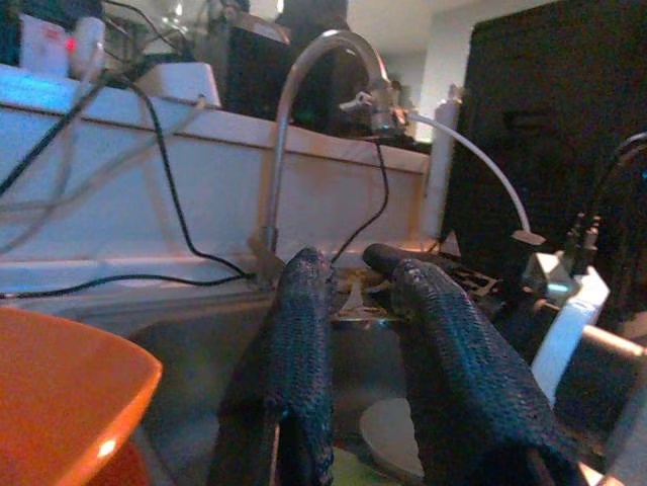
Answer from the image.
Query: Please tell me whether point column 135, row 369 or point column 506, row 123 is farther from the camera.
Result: Looks like point column 506, row 123.
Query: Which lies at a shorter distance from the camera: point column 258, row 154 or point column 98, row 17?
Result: Point column 98, row 17, by the look of it.
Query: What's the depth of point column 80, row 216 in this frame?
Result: Maybe 18.8 inches.
